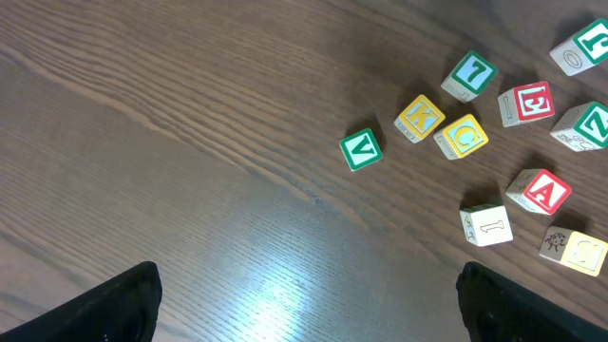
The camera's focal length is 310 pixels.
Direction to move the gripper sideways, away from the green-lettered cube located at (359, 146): left.
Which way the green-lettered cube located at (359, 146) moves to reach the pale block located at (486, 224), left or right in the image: right.
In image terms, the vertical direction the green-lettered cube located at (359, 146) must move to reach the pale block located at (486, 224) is down.
